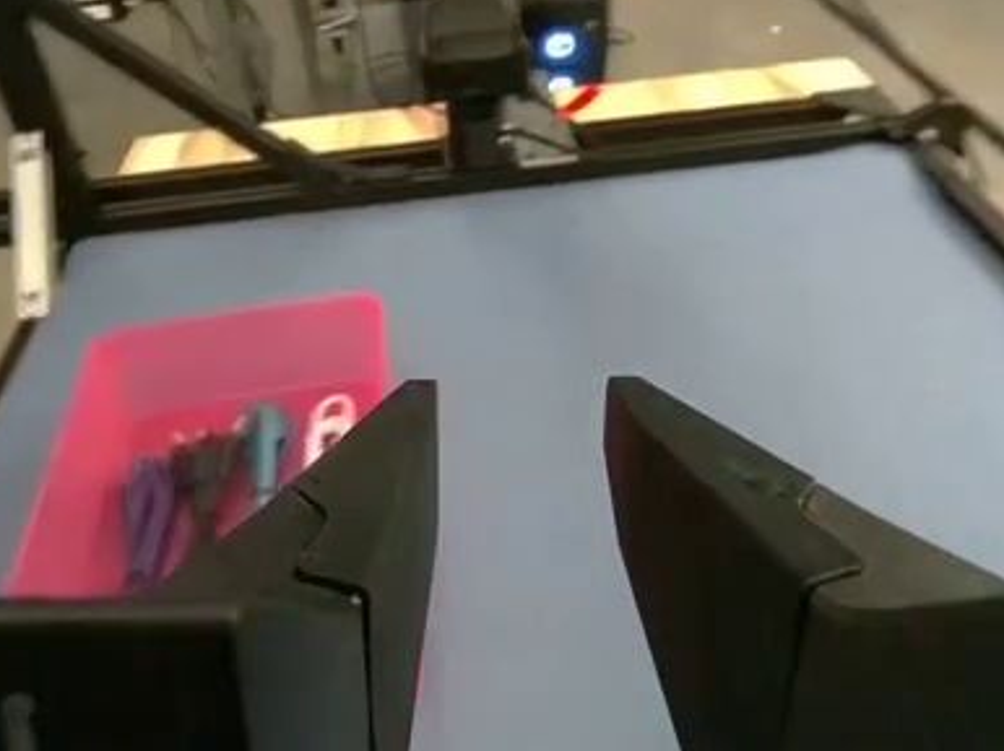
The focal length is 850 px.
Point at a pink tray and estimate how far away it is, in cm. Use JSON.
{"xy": [172, 375], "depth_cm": 54.8}
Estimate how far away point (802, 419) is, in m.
0.51
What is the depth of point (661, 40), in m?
3.04
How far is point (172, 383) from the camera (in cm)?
55.1
